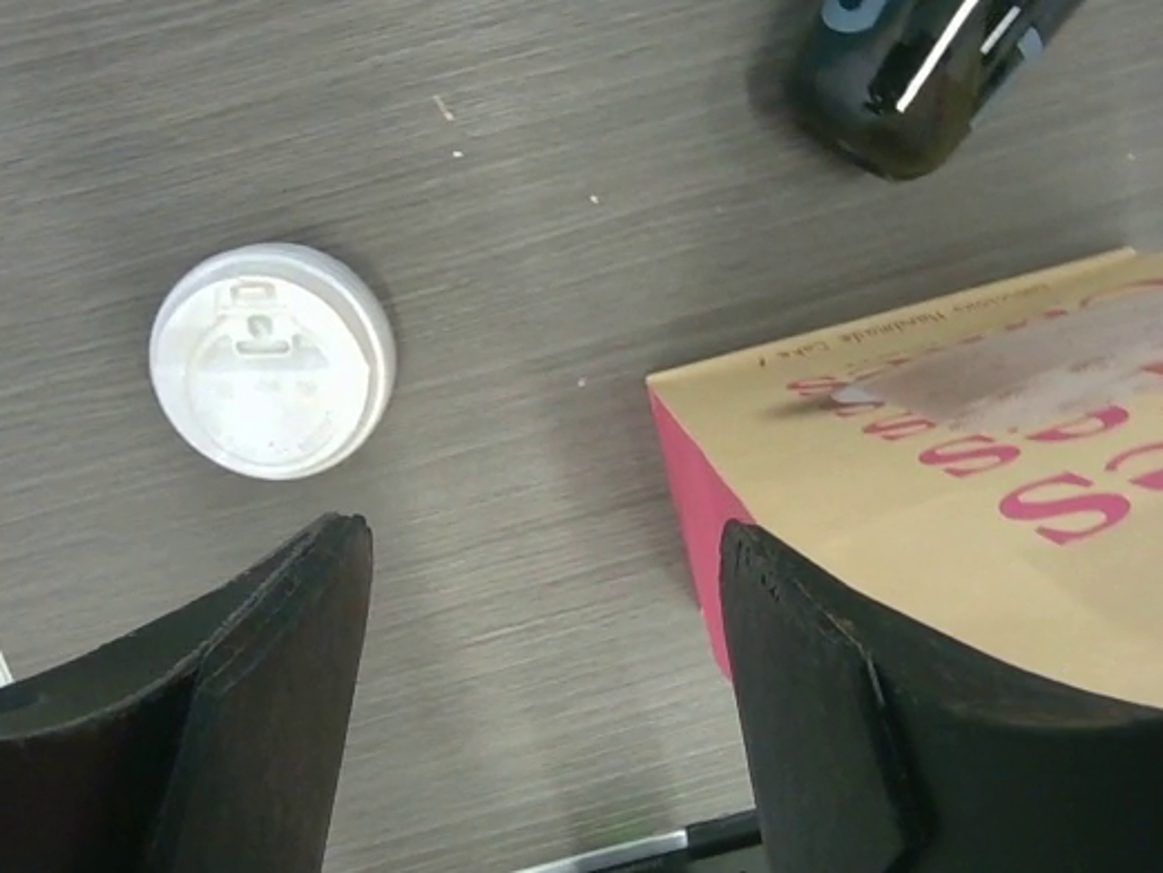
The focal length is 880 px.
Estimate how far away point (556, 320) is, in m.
0.35
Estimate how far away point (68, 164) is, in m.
0.33
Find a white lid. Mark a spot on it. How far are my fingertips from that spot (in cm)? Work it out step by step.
Where the fingertips would meet: at (542, 534), depth ≈ 14.9 cm
White lid: at (271, 344), depth ≈ 32.1 cm
Forward = object depth − fingertip depth = 32.1 − 14.9 = 17.2 cm
Right of the fingertips ≈ -10.3 cm
Down from the fingertips ≈ -4.8 cm
Distance = √(forward² + right² + down²) = √(17.2² + (-10.3)² + (-4.8)²) = 20.6 cm
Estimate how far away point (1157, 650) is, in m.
0.12
